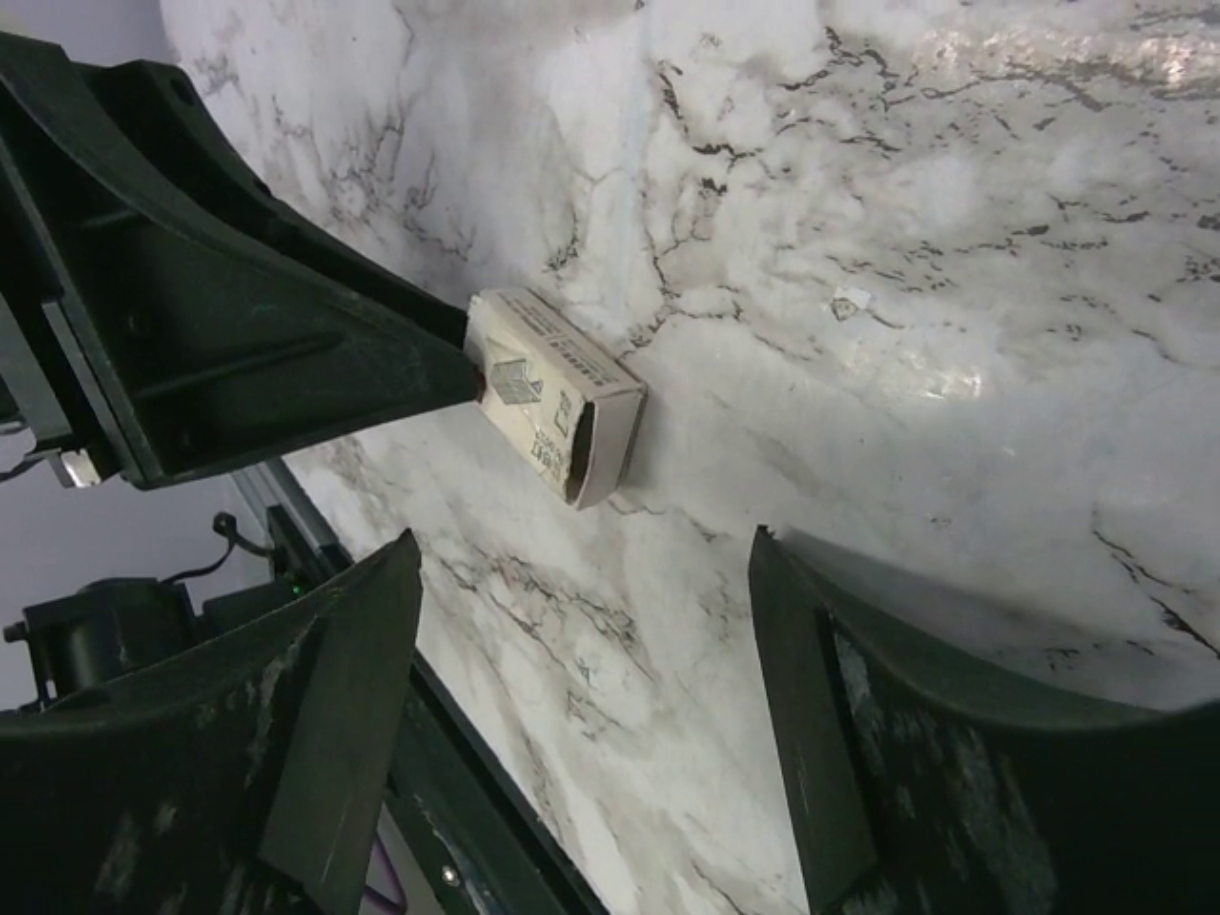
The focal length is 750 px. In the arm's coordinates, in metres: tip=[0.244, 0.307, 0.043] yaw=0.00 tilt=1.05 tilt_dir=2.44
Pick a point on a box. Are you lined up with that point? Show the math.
Box: pixel (561, 399)
Where the gripper would land, going straight down: (699, 526)
Error right in the picture ≈ -0.028 m
Error up in the picture ≈ 0.026 m
Picture right, in the arm's axes = (cos(yaw), sin(yaw)) = (cos(0.00), sin(0.00)) = (1.000, 0.000)
Picture up, in the arm's axes = (-sin(yaw), cos(yaw)) = (0.000, 1.000)
Move = error right · picture right + error up · picture up = -0.028 · (1.000, 0.000) + 0.026 · (0.000, 1.000) = (-0.028, 0.026) m
Goal = tip + move = (0.244, 0.307) + (-0.028, 0.026) = (0.216, 0.333) m
Distance to move = √((-0.028)² + 0.026²) = 0.038 m
Lined up (within 0.02 m)? 0.038 ≥ 0.02, so no
